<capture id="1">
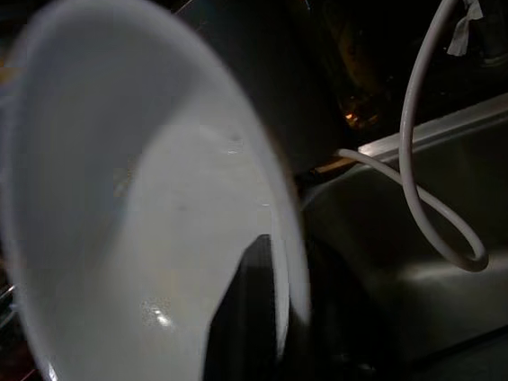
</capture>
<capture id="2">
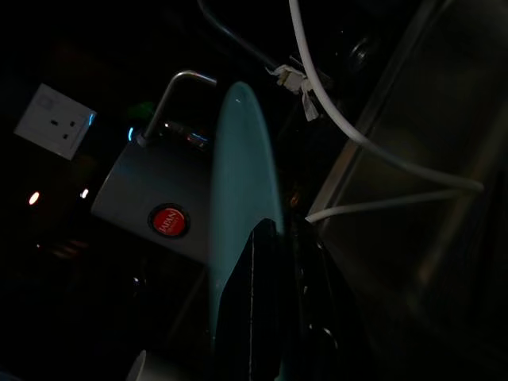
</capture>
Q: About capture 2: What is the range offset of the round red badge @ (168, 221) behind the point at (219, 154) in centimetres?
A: about 11.3 cm
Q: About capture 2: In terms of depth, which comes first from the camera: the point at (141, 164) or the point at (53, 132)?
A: the point at (141, 164)
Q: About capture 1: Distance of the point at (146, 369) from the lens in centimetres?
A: about 14.7 cm
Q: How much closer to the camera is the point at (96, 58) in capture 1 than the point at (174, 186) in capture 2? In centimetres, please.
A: 25.4 cm
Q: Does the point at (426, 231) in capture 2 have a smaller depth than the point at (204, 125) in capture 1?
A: no
